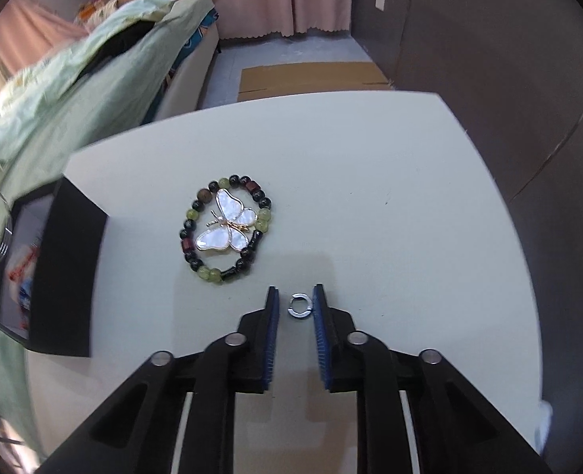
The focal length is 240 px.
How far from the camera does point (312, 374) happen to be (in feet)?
0.373

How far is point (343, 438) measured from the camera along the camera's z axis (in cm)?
9.6

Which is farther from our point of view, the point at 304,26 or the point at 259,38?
the point at 259,38

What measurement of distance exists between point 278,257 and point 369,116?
0.465ft

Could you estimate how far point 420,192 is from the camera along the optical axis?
15.0cm

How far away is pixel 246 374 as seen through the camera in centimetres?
6.4

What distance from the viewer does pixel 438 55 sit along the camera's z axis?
509 mm

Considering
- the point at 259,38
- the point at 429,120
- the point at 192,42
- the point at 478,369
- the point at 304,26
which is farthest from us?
the point at 259,38

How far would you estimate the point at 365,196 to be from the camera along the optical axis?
15.2 cm

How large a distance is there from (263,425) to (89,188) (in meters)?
0.252

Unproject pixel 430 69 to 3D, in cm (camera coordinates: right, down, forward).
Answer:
(46.9, -56.4, 57.9)

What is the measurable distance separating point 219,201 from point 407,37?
100.7 centimetres

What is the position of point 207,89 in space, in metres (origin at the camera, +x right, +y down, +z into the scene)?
(-0.406, -0.708, 0.969)

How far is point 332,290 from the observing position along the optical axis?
0.430ft

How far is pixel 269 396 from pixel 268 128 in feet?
0.616

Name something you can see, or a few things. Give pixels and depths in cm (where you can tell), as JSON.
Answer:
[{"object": "white butterfly brooch", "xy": [226, 226], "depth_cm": 14.8}, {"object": "small silver open ring", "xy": [300, 305]}]

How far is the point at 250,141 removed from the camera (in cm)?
17.9

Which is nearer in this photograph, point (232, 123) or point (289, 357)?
point (289, 357)
